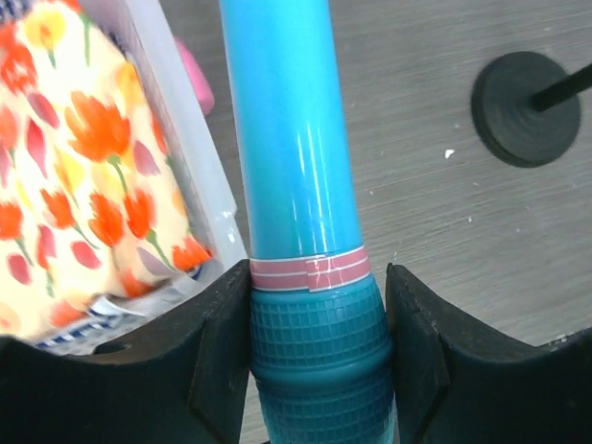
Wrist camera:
**From where this photo was taken, how far away is the spot at x=419, y=266, in centimeters?**
35.4 cm.

**From where this photo was taken, how far away is the spot at x=507, y=183, in centimeters?**
36.9 cm.

**From where this photo was taken, how far away is the spot at x=45, y=191, in centimeters?**
28.0 cm.

**From where this photo was taken, how far away is the spot at x=11, y=36, in centimeters?**
28.0 cm.

**From where this photo was taken, how far away is the spot at x=274, y=71, in centimeters?**
11.3 cm.

**From where this photo was taken, how far away is the spot at x=95, y=47, in centimeters?**
25.5 cm.

**In this picture, how far from the camera is the spot at x=54, y=39, in centimeters?**
The depth is 25.1 cm.

**The spot at x=419, y=266 from the spot at x=54, y=39, distance, in centimeters?**
Around 30.6 cm, point to point.

